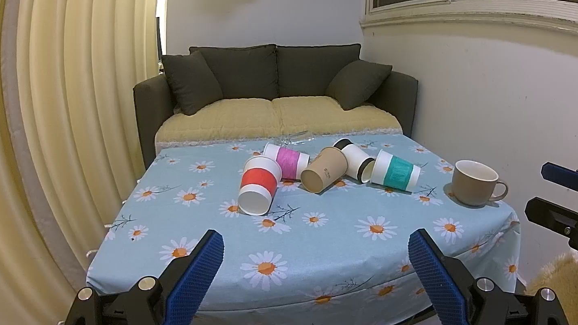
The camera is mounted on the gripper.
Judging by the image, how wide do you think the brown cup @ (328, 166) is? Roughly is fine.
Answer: 6 cm
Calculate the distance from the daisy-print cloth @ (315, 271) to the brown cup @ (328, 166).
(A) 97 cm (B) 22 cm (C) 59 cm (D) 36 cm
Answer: (B) 22 cm
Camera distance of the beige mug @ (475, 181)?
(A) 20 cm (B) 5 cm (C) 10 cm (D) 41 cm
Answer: (D) 41 cm
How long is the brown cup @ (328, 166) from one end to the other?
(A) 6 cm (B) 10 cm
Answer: (B) 10 cm
